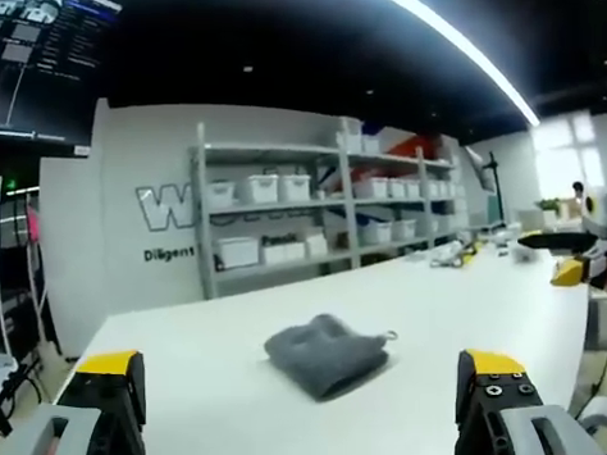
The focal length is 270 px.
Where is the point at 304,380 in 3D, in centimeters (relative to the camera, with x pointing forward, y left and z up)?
(37.7, -0.2, -23.7)

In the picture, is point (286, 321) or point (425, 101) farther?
point (425, 101)

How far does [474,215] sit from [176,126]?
553.4 cm

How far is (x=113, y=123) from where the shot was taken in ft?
7.31

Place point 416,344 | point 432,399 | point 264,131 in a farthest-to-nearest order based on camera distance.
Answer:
point 264,131, point 416,344, point 432,399

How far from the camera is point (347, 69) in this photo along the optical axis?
2.73 meters

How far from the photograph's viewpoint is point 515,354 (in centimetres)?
33.1

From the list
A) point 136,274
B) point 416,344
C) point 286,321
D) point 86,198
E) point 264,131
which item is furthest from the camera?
point 264,131

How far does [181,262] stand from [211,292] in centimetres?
66.6

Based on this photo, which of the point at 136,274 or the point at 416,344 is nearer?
the point at 416,344

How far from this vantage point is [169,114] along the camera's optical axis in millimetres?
2581

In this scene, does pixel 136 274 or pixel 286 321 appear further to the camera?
pixel 136 274

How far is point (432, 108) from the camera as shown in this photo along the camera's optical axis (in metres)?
3.77

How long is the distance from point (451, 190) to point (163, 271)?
451.7cm

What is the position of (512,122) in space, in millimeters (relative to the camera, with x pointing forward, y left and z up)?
(4219, -4500, 2278)

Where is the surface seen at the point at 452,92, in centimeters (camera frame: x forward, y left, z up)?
(330.0, -226.2, 204.1)

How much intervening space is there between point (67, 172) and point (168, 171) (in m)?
1.11

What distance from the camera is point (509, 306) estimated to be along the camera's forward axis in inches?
21.12

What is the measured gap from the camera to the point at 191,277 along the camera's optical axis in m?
2.60

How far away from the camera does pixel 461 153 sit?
17.224ft

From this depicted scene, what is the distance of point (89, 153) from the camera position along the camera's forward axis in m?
0.33

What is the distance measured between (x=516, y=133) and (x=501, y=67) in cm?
274.7

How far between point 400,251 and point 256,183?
2.37 metres
